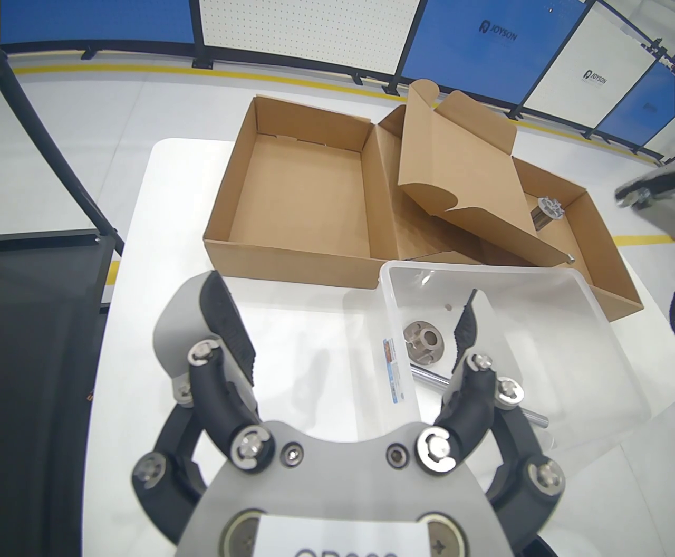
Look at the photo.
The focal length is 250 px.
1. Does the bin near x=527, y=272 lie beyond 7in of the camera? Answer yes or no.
Yes.
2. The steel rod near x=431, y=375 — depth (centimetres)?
31cm.
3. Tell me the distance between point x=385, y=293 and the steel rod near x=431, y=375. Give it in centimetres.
14cm.
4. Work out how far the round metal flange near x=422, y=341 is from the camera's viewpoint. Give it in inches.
12in.
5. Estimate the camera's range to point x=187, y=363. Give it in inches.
3in.
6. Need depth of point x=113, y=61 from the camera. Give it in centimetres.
149cm.
